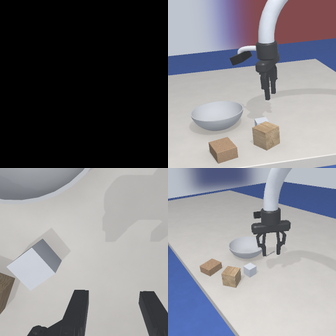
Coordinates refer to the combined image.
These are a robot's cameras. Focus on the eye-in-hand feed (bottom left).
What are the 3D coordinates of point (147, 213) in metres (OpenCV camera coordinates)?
(0.068, -0.041, 0.172)

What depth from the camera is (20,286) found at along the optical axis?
0.212m

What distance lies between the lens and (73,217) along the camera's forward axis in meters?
0.180

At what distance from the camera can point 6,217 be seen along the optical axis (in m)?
0.185

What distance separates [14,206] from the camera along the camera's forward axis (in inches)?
7.11

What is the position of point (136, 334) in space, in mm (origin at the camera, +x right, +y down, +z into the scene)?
(73, 116, 226)

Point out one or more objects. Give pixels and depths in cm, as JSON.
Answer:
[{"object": "block", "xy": [35, 265], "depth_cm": 16.5}]

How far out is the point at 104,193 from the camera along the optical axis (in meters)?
0.169

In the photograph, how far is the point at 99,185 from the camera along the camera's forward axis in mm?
167

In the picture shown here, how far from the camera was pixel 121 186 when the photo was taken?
0.166 m

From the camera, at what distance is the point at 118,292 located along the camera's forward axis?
0.675 feet

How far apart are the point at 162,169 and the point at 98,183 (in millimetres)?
65
